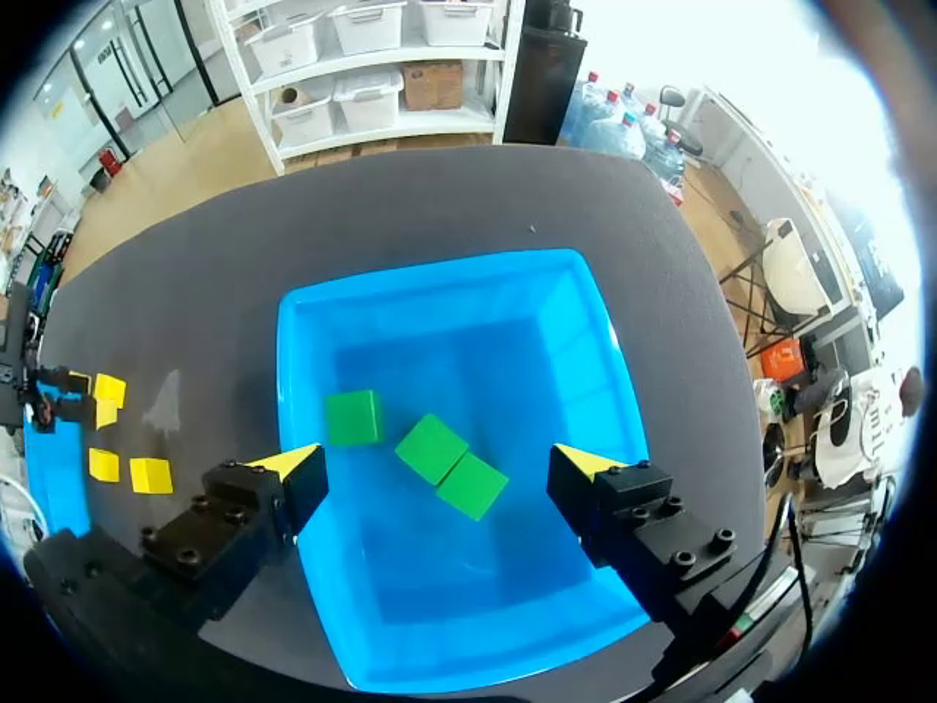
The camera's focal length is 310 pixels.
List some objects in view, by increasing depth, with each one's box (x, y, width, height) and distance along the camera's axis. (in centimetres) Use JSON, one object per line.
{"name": "green cube", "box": [436, 453, 73, 68], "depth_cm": 15.0}
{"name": "green cube", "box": [395, 414, 73, 71], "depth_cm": 15.5}
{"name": "green cube", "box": [325, 391, 59, 56], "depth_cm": 17.3}
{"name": "blue plastic bin", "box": [278, 250, 371, 443], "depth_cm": 20.7}
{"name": "clear plastic water bottle", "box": [638, 103, 28, 45], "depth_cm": 88.5}
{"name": "clear plastic water bottle", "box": [644, 130, 41, 56], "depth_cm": 88.7}
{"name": "clear plastic water bottle", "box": [571, 91, 48, 57], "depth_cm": 93.1}
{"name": "clear plastic water bottle", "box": [583, 113, 63, 47], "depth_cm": 94.9}
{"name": "white plastic storage box", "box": [334, 69, 70, 63], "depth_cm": 96.8}
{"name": "white plastic storage box", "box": [272, 79, 62, 66], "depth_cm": 97.7}
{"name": "brown cardboard box", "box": [404, 62, 59, 49], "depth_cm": 105.3}
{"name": "white storage shelf", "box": [277, 92, 218, 68], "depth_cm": 117.5}

